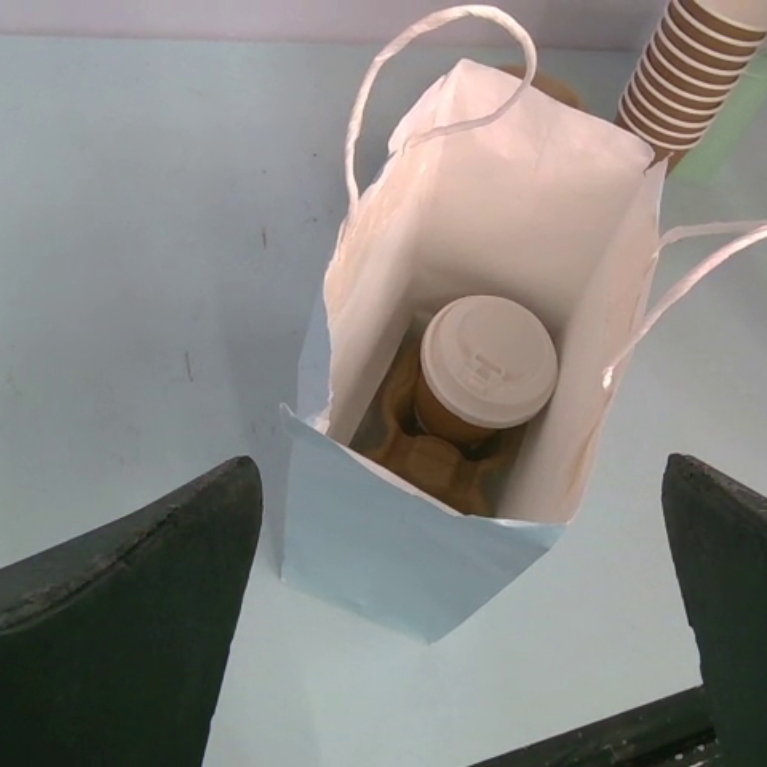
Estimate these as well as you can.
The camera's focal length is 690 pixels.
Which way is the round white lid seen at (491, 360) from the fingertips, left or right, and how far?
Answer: right: 1.6 centimeters
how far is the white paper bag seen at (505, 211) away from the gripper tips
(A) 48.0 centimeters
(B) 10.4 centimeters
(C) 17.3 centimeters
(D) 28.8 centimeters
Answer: D
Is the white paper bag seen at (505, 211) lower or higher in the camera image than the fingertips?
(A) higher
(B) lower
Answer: A
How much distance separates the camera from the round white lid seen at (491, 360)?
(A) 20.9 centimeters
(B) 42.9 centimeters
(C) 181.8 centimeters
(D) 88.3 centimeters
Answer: B
